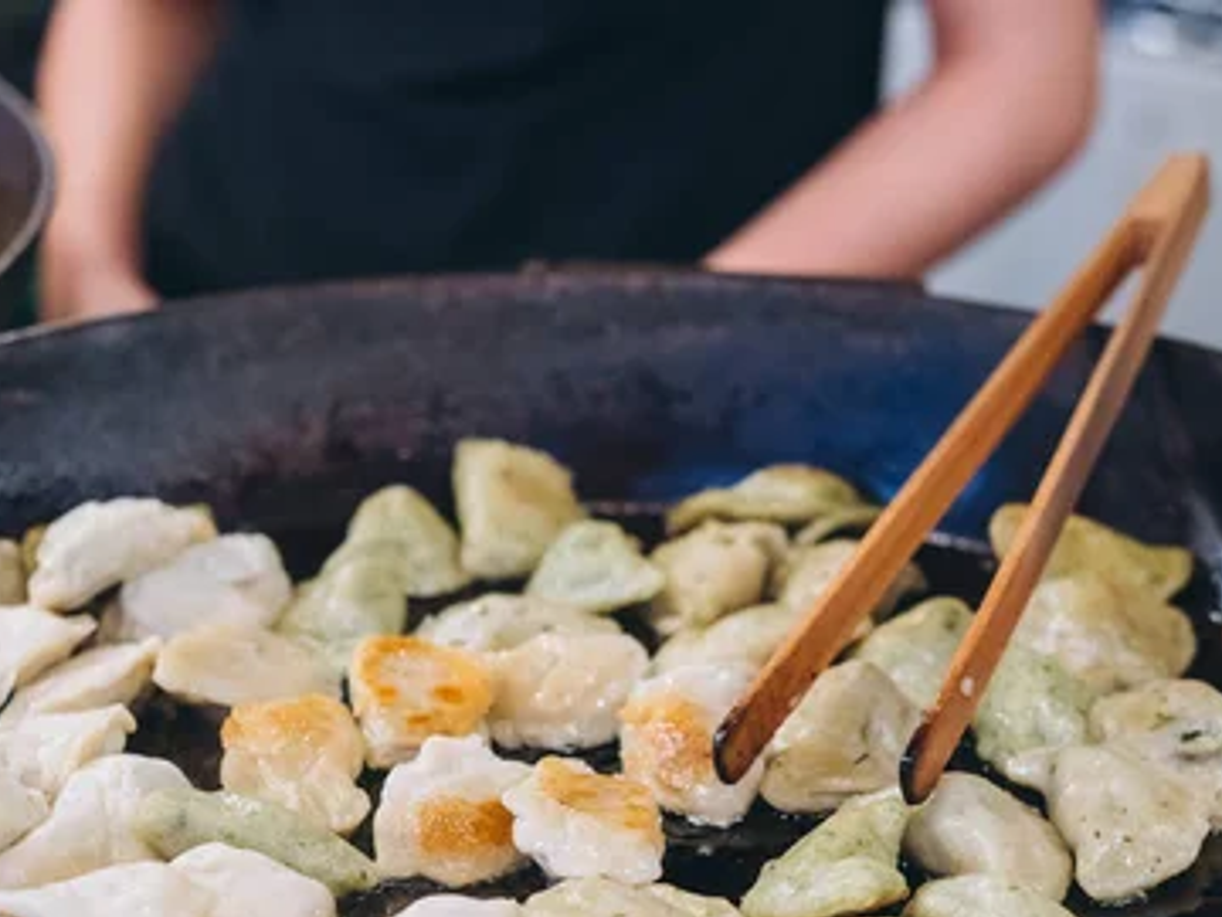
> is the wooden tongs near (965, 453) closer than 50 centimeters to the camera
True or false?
false
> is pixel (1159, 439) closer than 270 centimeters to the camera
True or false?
true
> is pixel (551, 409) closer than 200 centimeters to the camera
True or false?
true
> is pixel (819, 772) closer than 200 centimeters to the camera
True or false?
true
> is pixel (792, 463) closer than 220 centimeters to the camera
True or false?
true
